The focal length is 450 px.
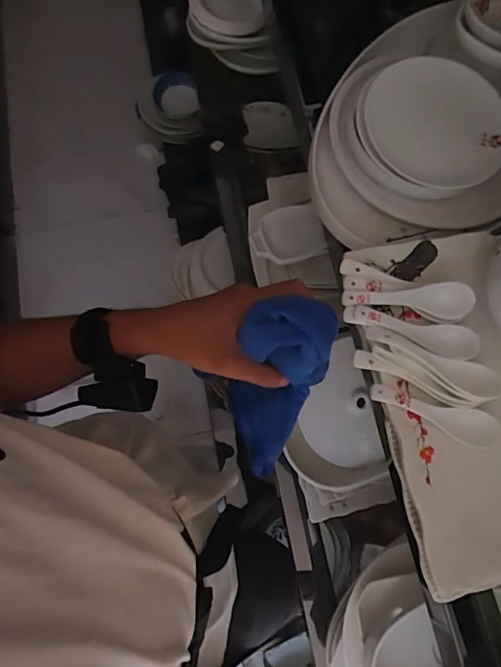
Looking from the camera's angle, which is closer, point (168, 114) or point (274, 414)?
point (274, 414)

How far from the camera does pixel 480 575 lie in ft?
1.289

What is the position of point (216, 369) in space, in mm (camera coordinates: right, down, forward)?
(-27, 29, 367)

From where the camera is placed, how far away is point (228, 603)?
1.728ft

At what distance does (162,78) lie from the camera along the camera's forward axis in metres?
1.645

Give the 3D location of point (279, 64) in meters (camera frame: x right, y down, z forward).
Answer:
(0.068, -0.623, 1.048)

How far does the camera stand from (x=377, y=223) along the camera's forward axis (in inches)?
21.87

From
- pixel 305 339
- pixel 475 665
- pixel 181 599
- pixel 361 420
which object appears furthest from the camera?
pixel 361 420

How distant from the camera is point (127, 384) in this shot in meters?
0.405

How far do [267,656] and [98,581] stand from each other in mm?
948

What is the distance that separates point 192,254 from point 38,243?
76.5 centimetres

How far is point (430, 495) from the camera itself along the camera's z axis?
421 mm

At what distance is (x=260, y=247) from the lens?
806 mm

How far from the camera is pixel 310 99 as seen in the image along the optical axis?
114.8 cm

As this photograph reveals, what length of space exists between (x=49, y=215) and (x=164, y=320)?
166.4cm

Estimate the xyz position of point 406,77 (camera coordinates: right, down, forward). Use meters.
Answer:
(0.185, -0.304, 0.537)

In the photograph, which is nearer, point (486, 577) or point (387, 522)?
point (486, 577)

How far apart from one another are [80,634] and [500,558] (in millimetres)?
348

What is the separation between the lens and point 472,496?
16.60 inches

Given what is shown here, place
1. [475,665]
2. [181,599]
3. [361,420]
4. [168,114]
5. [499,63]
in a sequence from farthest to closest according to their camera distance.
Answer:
1. [168,114]
2. [361,420]
3. [499,63]
4. [475,665]
5. [181,599]

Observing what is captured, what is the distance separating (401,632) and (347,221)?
0.541 meters

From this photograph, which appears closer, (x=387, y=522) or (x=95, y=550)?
(x=95, y=550)

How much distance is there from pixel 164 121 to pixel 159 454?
1.386m
